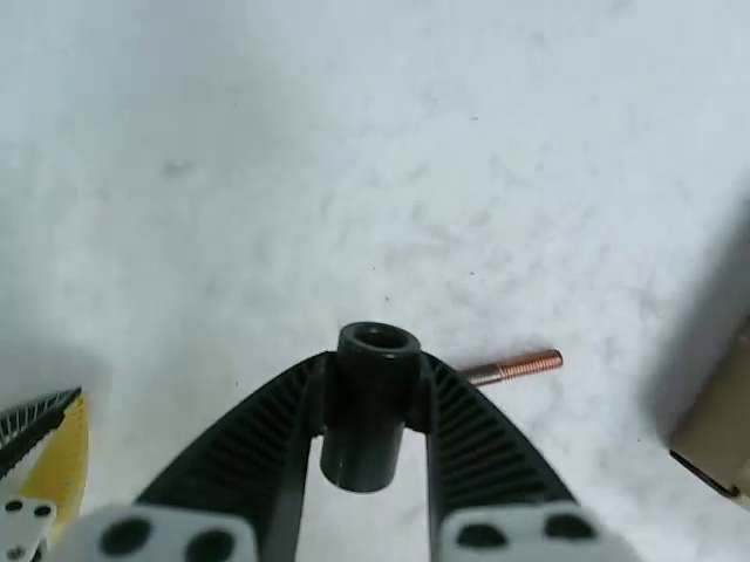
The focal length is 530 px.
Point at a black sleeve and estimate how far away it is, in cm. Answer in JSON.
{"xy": [372, 422], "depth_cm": 12.3}
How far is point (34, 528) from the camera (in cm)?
19.3
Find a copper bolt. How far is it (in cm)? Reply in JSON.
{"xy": [513, 368], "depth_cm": 24.0}
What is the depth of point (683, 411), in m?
0.241
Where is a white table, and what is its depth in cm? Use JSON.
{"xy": [233, 139], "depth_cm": 24.9}
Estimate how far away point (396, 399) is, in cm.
12.3
